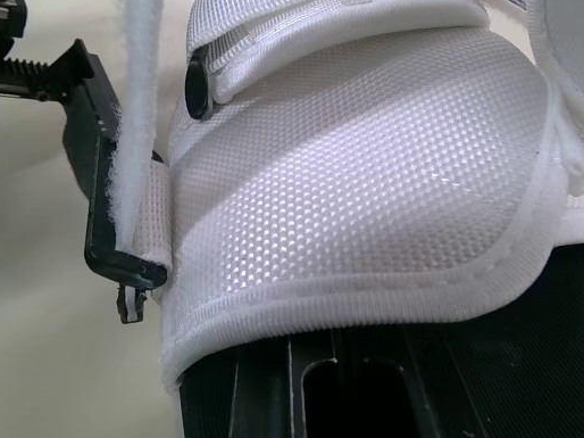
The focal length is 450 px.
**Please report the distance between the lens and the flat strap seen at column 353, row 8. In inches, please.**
The camera is 3.1 in from the flat strap seen at column 353, row 8.

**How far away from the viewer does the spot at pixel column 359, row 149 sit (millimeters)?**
I'd say 70 mm.

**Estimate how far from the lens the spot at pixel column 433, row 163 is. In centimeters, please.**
Looks like 6.6 cm.

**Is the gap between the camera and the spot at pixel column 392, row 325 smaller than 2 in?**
no

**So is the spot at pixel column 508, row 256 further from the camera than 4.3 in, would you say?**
no

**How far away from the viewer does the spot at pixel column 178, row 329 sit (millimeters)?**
About 70 mm from the camera.

